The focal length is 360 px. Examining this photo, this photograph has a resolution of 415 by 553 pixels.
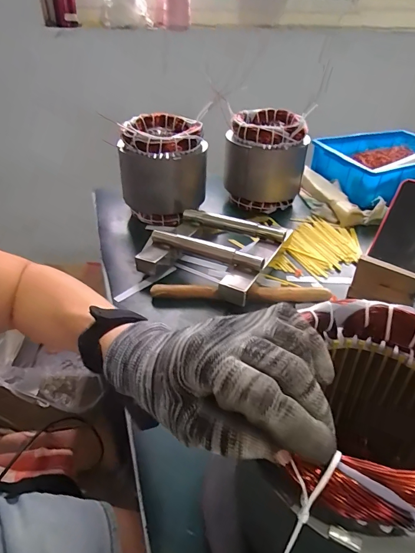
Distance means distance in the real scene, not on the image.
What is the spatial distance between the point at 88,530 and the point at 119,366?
335 mm

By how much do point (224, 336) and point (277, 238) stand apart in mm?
385

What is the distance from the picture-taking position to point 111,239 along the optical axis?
0.63 m

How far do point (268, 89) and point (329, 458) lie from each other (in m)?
1.28

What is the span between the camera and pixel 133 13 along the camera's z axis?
0.93 meters

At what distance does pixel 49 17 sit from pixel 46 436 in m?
1.01

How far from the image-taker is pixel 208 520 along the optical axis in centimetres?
29.5

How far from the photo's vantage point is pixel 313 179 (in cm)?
78.6

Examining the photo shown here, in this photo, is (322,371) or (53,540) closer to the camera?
(322,371)

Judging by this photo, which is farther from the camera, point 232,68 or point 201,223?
point 232,68

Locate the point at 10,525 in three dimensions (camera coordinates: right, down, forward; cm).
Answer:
(-22.9, 28.9, 42.4)

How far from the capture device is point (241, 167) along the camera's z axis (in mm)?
672

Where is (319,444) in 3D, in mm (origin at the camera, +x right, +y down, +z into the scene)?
(52, 78, 171)

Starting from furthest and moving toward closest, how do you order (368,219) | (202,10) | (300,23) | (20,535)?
(300,23) > (202,10) > (368,219) > (20,535)

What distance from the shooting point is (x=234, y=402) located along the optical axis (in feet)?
0.56

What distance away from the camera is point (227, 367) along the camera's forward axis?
179mm

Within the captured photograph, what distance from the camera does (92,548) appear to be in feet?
1.42

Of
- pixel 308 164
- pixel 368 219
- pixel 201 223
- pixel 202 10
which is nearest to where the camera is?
pixel 201 223

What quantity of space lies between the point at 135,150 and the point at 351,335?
460mm

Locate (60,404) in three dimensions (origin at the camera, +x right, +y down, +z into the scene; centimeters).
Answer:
(-29.8, 25.8, 73.6)

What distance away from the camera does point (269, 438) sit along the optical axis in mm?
178

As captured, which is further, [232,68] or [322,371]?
[232,68]

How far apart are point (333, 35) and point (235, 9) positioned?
352 mm
